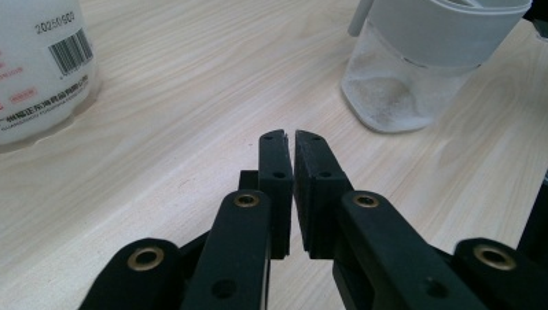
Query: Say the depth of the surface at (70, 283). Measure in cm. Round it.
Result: Estimated at 15cm.
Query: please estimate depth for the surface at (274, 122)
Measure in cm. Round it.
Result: I'd say 23cm.
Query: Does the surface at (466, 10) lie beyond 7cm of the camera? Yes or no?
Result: Yes.
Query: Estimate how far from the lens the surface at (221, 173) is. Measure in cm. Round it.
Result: It's roughly 20cm from the lens.
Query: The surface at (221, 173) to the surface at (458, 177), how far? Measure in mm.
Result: Looks like 175mm.
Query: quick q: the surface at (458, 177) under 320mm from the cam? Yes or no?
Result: Yes.
